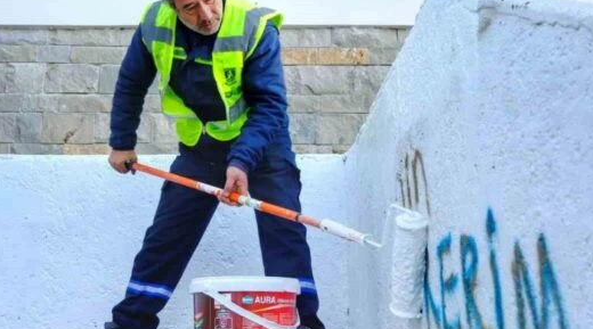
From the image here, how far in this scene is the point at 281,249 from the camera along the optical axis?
9.95 feet

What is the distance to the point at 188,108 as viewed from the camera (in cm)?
314

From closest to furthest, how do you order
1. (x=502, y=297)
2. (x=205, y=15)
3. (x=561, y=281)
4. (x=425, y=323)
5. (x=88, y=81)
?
(x=561, y=281) < (x=502, y=297) < (x=425, y=323) < (x=205, y=15) < (x=88, y=81)

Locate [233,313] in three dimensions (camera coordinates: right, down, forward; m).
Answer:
(-0.21, 0.49, 2.63)

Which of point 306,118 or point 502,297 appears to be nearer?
point 502,297

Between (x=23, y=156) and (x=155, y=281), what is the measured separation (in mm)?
977

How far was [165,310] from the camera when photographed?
3487mm

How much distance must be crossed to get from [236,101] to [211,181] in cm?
35

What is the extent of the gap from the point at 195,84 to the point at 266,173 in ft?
1.43

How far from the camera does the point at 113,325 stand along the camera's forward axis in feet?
10.1

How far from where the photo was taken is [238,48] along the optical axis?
2.97 m

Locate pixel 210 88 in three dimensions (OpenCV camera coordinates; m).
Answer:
(-0.33, -0.29, 3.05)

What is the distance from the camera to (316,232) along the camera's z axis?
142 inches

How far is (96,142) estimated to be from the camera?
5321 mm

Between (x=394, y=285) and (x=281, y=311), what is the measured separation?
0.45 metres

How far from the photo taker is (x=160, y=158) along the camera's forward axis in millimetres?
3656

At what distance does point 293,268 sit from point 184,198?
0.52 m

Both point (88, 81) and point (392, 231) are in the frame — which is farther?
point (88, 81)

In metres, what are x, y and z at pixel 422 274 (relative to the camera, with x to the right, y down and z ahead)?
(0.36, 0.32, 2.34)

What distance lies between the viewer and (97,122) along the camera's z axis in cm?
536

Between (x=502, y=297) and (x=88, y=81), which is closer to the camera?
(x=502, y=297)

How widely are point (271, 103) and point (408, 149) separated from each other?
27.6 inches

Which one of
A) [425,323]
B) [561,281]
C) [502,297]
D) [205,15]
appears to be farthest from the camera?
[205,15]
